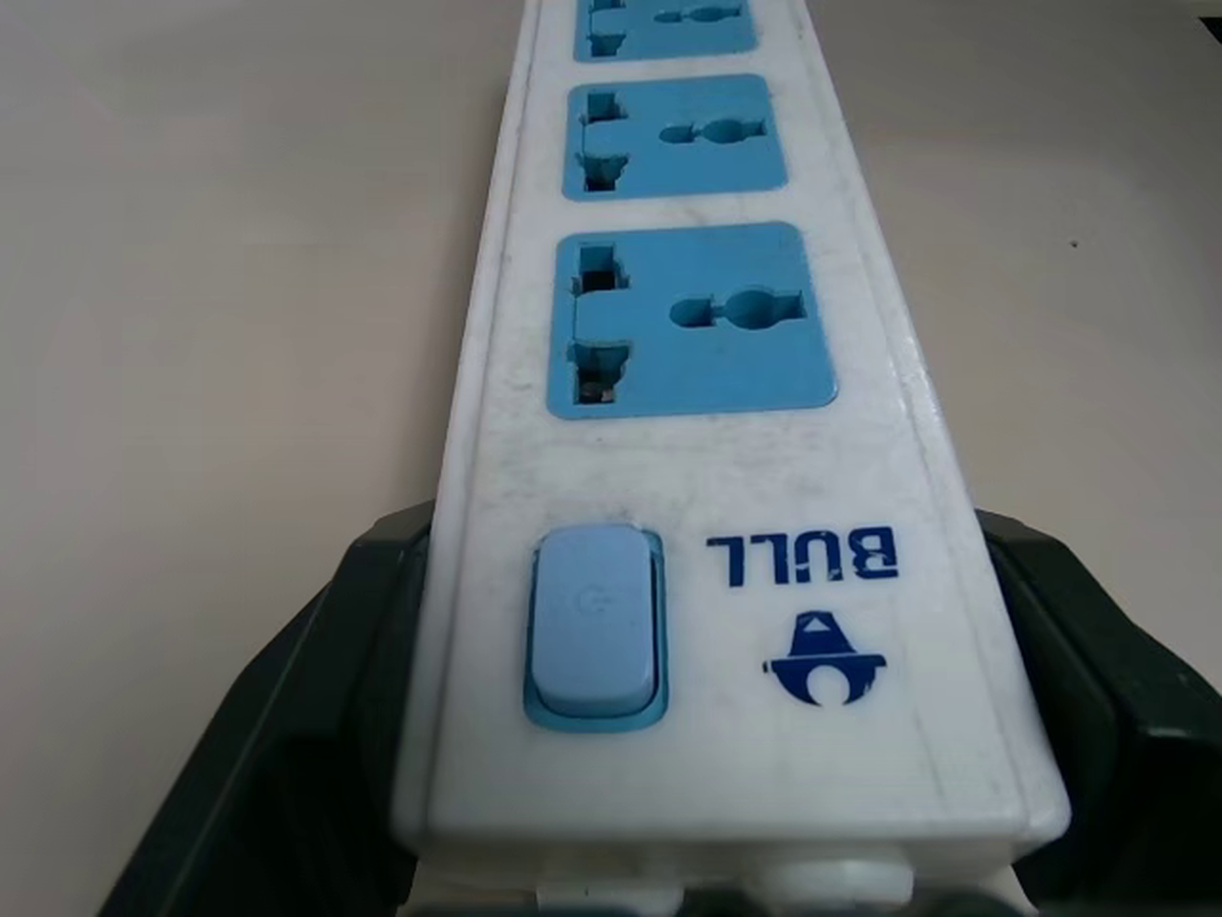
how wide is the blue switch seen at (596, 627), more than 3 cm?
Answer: nope
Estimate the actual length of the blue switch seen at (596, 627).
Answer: around 1.9 cm
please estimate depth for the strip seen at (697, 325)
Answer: around 9.5 cm
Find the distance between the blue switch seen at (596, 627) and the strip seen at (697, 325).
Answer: around 4.5 cm
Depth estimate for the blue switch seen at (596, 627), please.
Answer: around 6.6 cm
